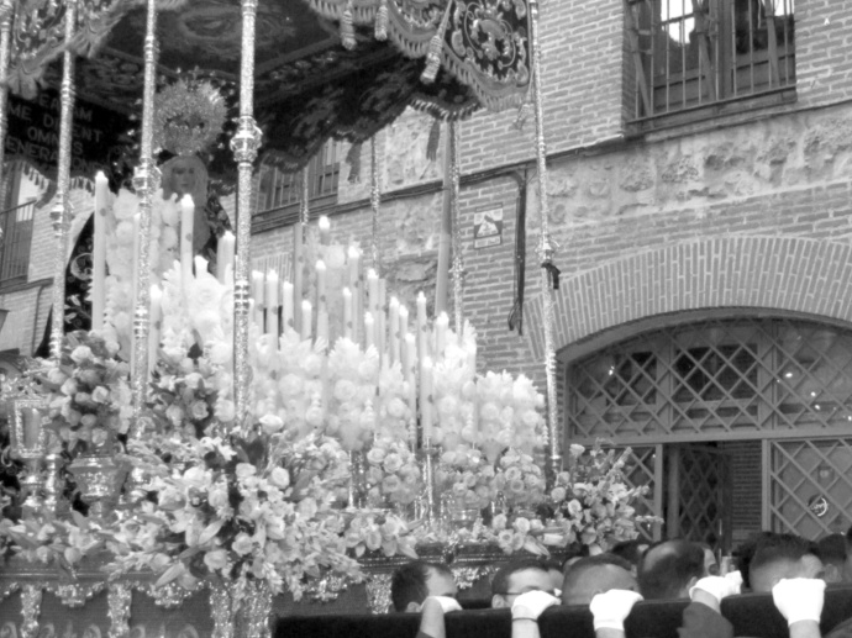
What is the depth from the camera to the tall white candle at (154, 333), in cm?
480.9
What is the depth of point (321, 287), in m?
5.57
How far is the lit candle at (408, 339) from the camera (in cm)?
570.7
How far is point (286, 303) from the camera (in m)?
5.21
